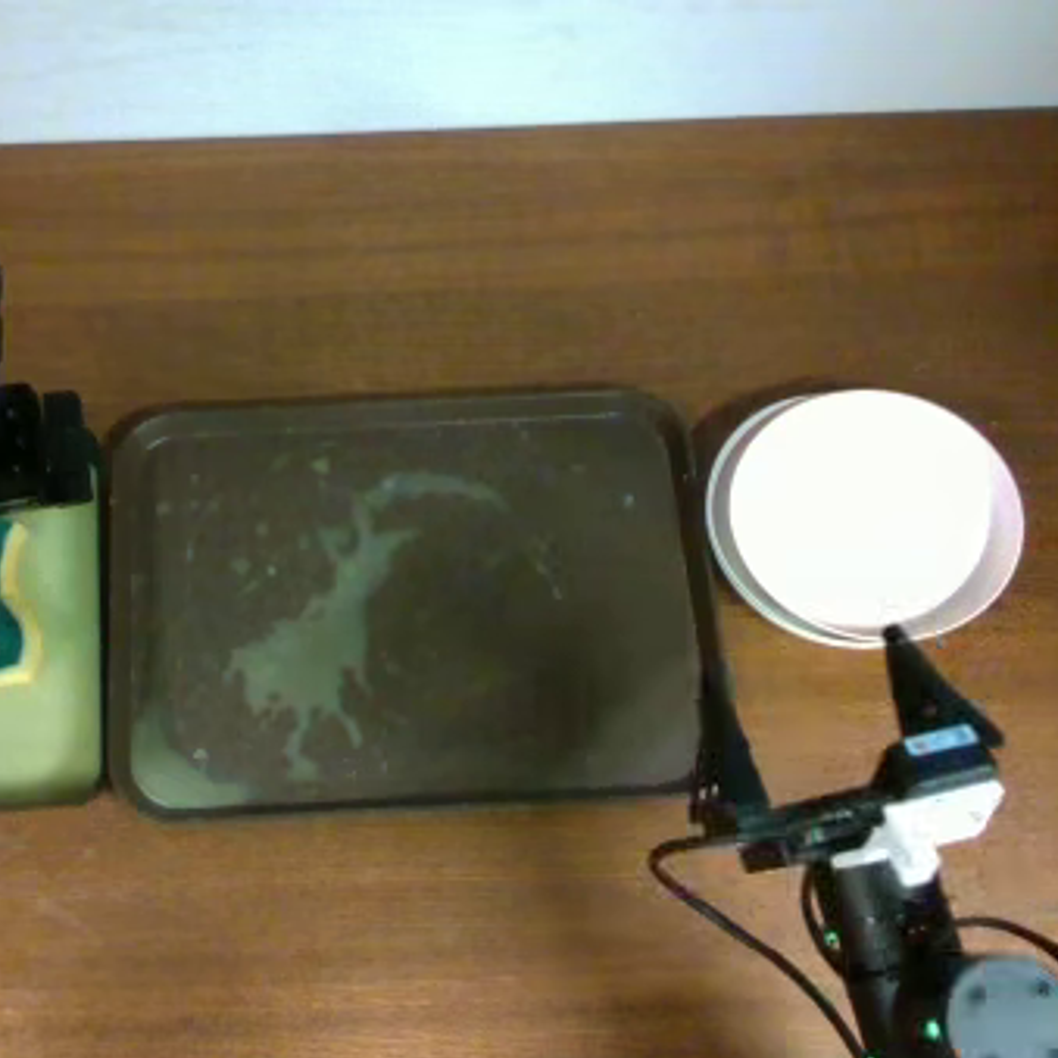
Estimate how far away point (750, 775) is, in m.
0.669
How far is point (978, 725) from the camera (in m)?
0.675
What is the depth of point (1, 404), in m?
0.774
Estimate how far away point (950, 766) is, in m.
0.694
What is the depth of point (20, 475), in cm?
76.7
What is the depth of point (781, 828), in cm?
65.8
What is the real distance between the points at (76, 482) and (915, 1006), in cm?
48.9
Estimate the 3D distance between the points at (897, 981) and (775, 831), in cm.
8.4
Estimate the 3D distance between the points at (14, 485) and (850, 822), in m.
0.454
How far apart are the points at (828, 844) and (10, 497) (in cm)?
44.7
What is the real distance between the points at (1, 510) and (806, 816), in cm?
44.2
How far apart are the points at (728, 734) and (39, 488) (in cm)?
37.7
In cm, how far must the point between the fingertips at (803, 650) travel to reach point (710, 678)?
5.2
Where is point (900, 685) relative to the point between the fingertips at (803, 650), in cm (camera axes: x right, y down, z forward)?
5.2, 1.8, 0.9
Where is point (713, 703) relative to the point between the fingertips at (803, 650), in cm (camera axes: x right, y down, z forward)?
-4.9, 2.5, -1.3
